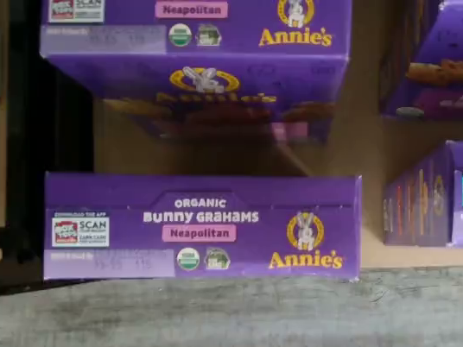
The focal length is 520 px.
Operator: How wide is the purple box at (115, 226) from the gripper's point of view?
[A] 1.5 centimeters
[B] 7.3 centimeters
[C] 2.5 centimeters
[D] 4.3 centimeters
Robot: D
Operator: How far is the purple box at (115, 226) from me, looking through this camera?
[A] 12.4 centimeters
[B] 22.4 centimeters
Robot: B
